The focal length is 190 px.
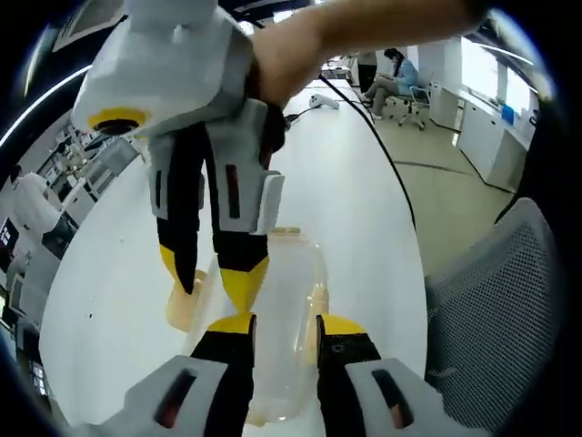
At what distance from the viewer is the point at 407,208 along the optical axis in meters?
0.278

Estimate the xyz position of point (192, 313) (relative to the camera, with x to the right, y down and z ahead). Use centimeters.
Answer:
(-8.4, 7.8, 14.3)

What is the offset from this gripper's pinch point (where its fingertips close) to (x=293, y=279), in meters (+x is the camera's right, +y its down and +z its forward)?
(0.009, 0.016, 0.111)

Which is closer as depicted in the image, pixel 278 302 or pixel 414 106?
pixel 278 302

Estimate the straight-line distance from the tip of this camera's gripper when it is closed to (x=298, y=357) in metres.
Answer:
0.104

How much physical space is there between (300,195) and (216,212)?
245 mm

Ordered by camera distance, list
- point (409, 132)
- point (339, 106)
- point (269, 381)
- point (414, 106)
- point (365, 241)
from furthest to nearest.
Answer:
1. point (414, 106)
2. point (409, 132)
3. point (339, 106)
4. point (365, 241)
5. point (269, 381)

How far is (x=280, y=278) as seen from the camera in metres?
0.239

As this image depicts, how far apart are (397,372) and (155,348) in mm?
296

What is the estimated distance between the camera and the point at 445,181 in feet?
4.646

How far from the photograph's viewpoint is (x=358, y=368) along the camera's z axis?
54 millimetres

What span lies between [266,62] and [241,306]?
141 millimetres

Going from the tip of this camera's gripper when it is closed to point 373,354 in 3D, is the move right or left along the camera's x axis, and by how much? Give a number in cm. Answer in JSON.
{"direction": "right", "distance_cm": 4.0}

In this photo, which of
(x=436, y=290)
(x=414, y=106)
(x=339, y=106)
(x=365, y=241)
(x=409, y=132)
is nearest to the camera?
(x=436, y=290)

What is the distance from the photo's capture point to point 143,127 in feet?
0.197

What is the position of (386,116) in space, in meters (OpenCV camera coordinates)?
(1.617, -1.791, 2.516)

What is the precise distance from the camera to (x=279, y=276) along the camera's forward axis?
0.241 m

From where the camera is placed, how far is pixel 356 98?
2.396 feet

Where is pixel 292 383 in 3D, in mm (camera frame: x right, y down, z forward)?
(5, 166, 153)

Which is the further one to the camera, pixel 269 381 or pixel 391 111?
pixel 391 111

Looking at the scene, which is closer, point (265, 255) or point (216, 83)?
point (216, 83)

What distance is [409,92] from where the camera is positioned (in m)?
1.834

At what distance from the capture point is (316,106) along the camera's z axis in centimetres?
67.3

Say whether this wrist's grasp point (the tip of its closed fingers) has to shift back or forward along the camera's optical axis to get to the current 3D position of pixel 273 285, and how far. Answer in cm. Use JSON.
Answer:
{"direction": "forward", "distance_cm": 10.9}

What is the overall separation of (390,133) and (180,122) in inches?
108.78

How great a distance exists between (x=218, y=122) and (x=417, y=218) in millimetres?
1524

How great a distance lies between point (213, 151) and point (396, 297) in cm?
23.5
